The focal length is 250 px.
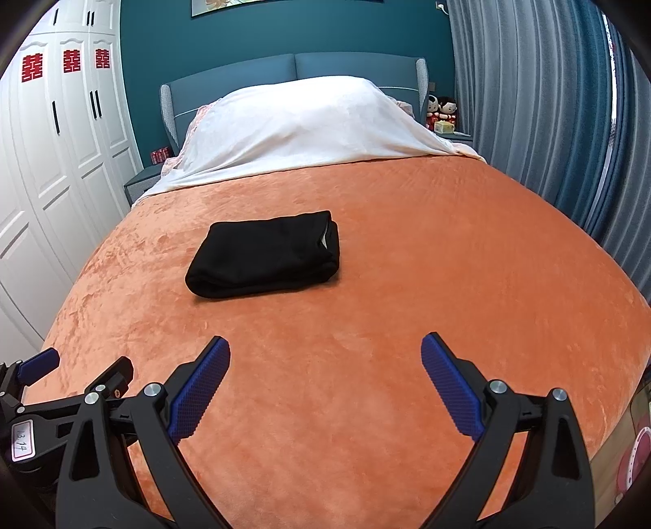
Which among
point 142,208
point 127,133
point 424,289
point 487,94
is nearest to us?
point 424,289

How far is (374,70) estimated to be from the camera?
135.3 centimetres

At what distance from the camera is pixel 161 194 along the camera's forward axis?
0.927 meters

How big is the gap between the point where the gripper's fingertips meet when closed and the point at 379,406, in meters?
0.202

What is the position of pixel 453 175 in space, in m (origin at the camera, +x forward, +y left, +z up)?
(0.843, -0.507, 0.347)

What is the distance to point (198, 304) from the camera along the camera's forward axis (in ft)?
1.373

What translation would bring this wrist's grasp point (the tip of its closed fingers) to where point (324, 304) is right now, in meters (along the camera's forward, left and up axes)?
(0.274, 0.000, -0.027)

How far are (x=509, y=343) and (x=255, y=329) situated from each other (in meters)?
0.403

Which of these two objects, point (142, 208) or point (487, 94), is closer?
point (142, 208)

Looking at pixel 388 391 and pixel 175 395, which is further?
pixel 388 391

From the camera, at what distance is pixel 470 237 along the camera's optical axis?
0.521 meters

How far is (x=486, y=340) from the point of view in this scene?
31.1 centimetres

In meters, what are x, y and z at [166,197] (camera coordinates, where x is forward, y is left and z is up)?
(0.899, 0.677, 0.292)

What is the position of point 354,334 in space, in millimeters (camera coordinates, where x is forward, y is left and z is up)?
(354, -46, -101)

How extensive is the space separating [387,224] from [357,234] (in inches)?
3.32

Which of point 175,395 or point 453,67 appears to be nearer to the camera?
point 175,395

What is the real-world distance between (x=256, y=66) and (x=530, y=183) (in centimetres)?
193.6

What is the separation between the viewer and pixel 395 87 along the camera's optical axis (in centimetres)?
142.2

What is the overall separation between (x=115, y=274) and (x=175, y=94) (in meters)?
1.494

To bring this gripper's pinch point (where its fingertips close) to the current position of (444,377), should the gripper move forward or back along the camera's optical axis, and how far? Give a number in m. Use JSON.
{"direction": "back", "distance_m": 0.039}

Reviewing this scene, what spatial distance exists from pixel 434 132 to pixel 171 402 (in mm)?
2104

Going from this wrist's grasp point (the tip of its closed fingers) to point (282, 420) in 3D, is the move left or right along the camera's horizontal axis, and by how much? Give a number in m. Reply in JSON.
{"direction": "left", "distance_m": 0.051}

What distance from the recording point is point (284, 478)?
0.198 m

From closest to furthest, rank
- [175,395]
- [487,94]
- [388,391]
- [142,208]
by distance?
[175,395], [388,391], [142,208], [487,94]

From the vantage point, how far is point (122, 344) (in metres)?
0.341

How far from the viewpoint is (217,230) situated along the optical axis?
51.4cm

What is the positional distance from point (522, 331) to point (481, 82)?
1.885 meters
